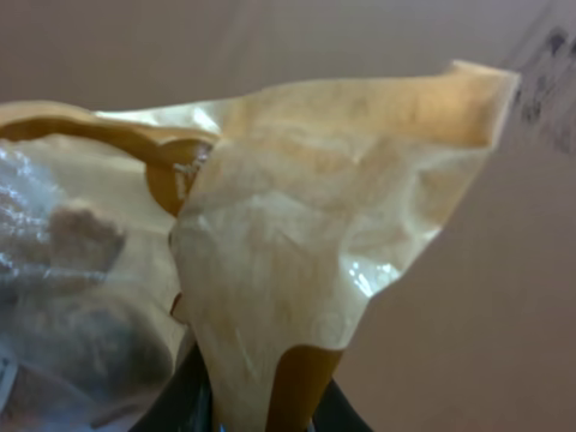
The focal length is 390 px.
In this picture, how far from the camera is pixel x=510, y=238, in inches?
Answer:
13.9 inches
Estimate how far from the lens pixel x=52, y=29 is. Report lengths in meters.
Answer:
0.270 meters
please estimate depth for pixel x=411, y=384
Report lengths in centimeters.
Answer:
38.3 centimeters
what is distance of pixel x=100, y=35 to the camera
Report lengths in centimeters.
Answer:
27.4 centimeters
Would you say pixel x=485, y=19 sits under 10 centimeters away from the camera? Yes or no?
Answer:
no
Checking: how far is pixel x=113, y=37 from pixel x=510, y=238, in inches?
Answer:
14.3 inches
